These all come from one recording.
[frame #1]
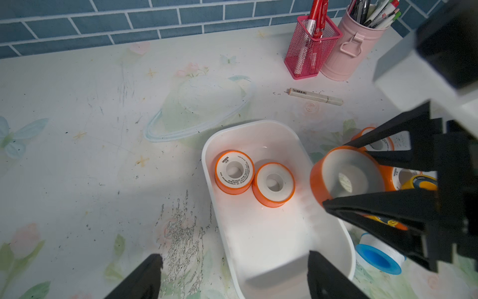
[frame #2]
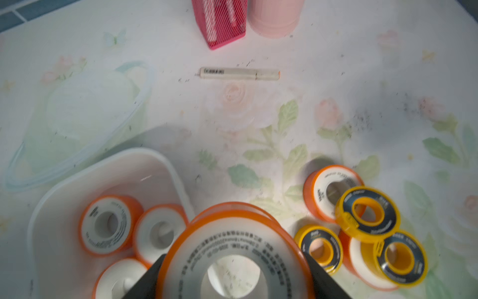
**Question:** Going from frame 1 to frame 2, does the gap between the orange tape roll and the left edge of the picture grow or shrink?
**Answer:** Shrink.

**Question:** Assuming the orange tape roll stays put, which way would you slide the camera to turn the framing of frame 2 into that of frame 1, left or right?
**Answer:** Left.

